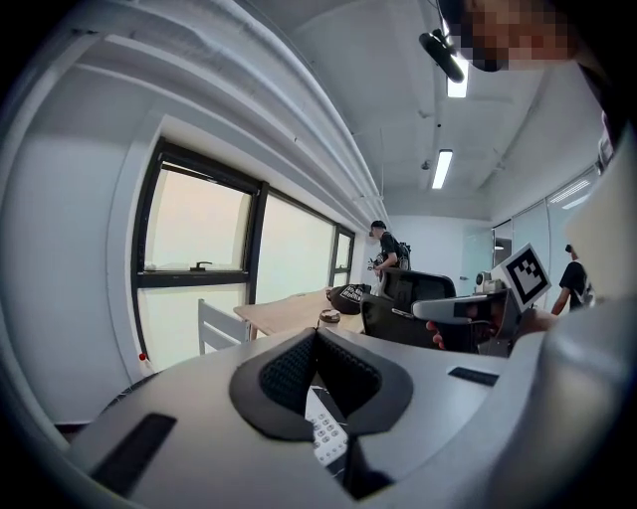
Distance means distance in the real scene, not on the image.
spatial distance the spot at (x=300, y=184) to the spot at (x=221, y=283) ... 3.6 ft
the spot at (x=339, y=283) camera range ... 10.0 ft
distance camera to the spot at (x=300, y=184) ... 4.3 ft
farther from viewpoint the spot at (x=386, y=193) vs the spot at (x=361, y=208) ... The spot at (x=386, y=193)
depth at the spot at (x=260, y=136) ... 2.9 ft
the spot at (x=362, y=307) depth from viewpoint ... 2.4 ft
